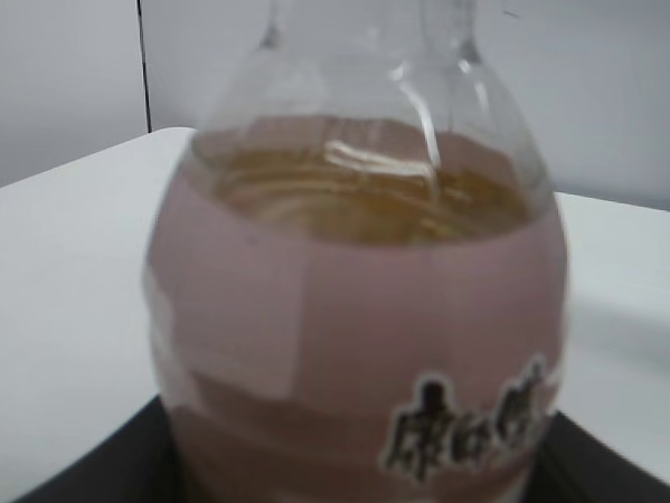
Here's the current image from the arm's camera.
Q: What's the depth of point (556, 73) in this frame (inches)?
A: Looks like 17.3 inches.
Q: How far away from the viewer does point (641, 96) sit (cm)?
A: Around 41.7 centimetres.
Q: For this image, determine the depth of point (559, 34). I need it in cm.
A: 42.7 centimetres, roughly.
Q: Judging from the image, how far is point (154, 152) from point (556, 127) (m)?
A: Looks like 0.365 metres.
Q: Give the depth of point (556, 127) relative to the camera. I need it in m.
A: The depth is 0.457 metres.
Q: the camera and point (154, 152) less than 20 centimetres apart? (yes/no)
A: no
